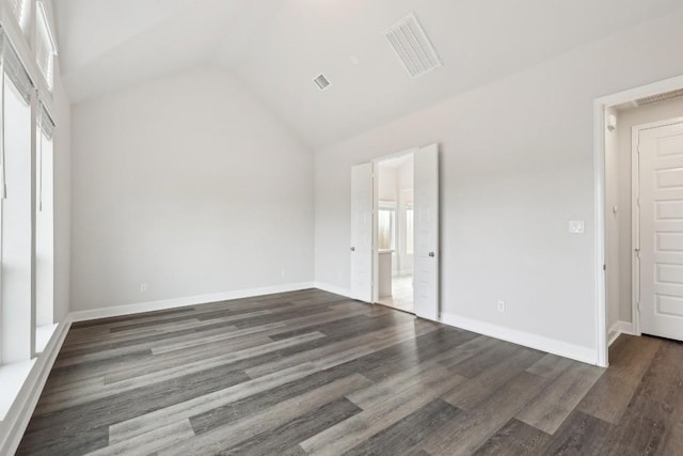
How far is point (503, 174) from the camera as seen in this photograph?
3.48m

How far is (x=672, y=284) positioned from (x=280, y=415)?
4358mm

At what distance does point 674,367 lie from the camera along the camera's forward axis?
2740mm

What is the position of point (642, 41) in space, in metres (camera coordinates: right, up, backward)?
(2.53, 1.57, -2.58)

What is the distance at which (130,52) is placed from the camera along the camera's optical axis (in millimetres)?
3402

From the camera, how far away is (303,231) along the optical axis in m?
6.34

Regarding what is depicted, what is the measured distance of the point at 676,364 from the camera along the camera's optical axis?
110 inches

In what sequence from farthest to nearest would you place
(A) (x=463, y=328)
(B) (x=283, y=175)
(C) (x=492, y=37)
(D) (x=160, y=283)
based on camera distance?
(B) (x=283, y=175)
(D) (x=160, y=283)
(A) (x=463, y=328)
(C) (x=492, y=37)

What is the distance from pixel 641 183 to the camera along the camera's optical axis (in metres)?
3.61

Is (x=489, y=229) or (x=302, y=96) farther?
(x=302, y=96)

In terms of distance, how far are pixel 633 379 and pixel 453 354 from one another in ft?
4.60

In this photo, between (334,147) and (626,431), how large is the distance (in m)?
5.33

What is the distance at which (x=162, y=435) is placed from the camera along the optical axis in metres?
1.86

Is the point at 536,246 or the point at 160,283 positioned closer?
the point at 536,246

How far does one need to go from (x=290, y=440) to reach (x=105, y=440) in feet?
3.60

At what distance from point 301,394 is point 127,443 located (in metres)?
1.08

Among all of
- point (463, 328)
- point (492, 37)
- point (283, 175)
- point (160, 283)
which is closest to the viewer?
point (492, 37)

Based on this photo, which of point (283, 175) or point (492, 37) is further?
point (283, 175)

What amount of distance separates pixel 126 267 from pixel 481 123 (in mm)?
5189

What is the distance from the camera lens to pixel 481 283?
3666mm

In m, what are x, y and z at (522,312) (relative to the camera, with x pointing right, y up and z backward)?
(1.95, -0.91, -3.32)

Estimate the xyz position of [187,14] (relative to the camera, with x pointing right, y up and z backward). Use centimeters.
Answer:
(-163, 225, -324)

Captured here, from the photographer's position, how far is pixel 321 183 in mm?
6328
